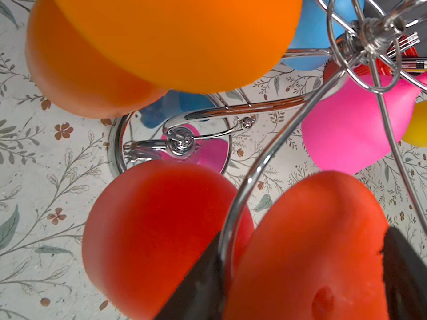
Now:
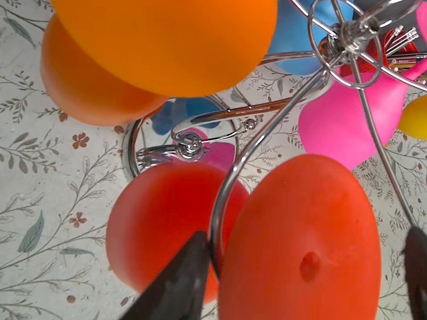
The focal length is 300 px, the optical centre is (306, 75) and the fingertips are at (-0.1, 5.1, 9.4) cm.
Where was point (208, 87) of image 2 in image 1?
[220, 82]
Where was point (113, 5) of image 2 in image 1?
out of view
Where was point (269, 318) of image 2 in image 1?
out of view
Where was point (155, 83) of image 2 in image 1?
[158, 73]
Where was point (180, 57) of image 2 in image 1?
[191, 44]
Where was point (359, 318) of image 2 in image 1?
out of view
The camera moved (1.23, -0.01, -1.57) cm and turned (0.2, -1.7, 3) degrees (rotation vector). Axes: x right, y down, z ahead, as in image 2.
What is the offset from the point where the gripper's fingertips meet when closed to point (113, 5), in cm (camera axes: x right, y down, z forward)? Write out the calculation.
Same point in image 1: out of view, so can't triangulate
Depth by eye: about 8.8 cm
Right of the camera = (x - centre x) * depth / focal length = (113 - 306) * 8.8 / 300 = -5.7 cm
Down from the camera = (y - centre y) * depth / focal length = (5 - 75) * 8.8 / 300 = -2.1 cm
From the fingertips = (right, down, depth) - fingertips = (-5.7, -2.1, 8.8) - (-0.1, 5.1, 9.4) = (-5.6, -7.2, -0.6) cm
Is that point where the fingertips would close? no
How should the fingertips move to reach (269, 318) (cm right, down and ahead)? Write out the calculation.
Same point in image 1: out of view, so can't triangulate
Depth by eye: about 9.1 cm
Right of the camera: about -1.1 cm
Down from the camera: about 6.9 cm
From the fingertips = (right, down, depth) - fingertips = (-1.1, 6.9, 9.1) - (-0.1, 5.1, 9.4) = (-1.0, 1.8, -0.3) cm
Is that point where the fingertips would close? maybe
